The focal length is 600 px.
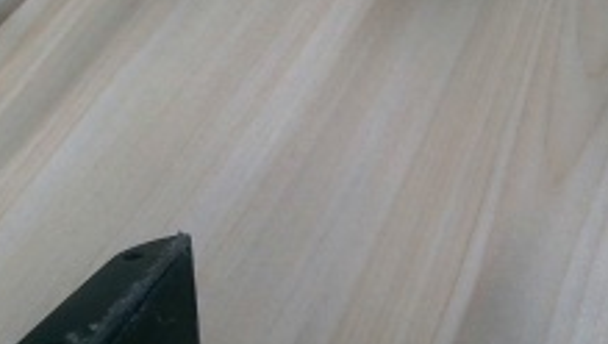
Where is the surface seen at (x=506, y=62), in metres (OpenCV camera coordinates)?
(0.060, -0.032, 0.177)

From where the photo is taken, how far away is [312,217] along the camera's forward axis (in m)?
0.15

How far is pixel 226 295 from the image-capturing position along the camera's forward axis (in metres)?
0.14

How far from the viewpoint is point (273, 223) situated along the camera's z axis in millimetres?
150

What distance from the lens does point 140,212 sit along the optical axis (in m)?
0.15

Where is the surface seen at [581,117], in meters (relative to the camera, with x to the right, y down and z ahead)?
(0.079, -0.016, 0.166)

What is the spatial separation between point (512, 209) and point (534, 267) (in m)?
0.02

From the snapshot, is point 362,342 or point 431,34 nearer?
point 362,342

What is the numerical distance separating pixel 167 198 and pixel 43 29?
66mm

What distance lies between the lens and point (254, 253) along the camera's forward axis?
0.15 meters

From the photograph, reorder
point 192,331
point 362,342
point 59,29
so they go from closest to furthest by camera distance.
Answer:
1. point 192,331
2. point 362,342
3. point 59,29

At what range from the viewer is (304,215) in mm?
151

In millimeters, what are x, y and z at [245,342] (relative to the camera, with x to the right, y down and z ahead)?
(-13, 38, 135)

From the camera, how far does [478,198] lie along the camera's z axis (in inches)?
6.03

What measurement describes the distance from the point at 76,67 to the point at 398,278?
4.10 inches

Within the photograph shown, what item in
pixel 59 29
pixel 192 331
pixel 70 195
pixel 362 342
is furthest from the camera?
pixel 59 29

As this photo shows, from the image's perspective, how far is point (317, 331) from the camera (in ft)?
0.45

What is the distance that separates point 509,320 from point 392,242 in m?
0.03

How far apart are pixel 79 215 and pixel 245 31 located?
70mm

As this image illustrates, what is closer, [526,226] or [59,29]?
[526,226]

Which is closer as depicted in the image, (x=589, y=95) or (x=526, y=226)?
(x=526, y=226)

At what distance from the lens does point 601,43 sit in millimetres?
181

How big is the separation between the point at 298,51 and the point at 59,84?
2.54 inches
